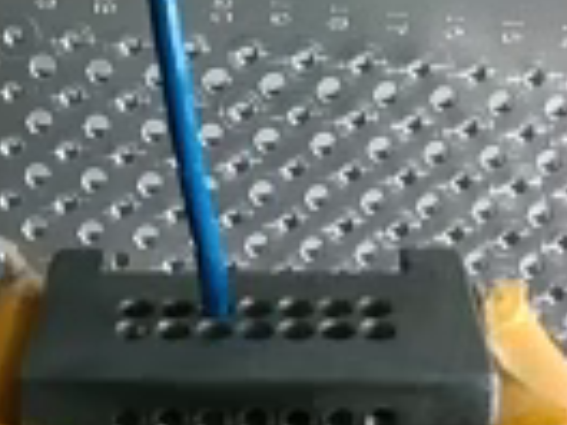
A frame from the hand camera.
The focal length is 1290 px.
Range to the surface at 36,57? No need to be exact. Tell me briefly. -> Roughly 440 mm.
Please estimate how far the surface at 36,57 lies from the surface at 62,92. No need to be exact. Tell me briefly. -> Best guess: 15 mm.
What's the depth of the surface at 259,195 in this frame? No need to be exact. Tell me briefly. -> The surface at 259,195 sits about 463 mm away.
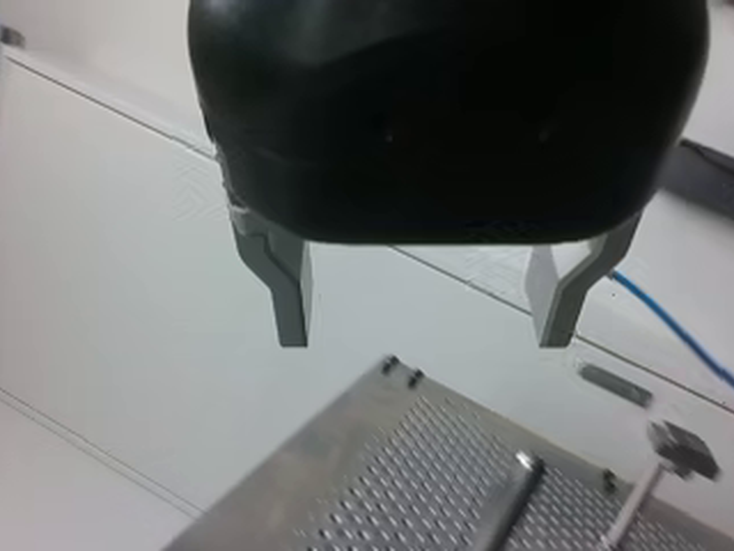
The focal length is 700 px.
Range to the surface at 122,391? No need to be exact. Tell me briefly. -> Roughly 1409 mm.
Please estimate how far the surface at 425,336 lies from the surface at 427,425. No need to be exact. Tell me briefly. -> Best guess: 577 mm.
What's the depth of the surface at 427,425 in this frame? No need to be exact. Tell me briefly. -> The surface at 427,425 sits about 627 mm away.
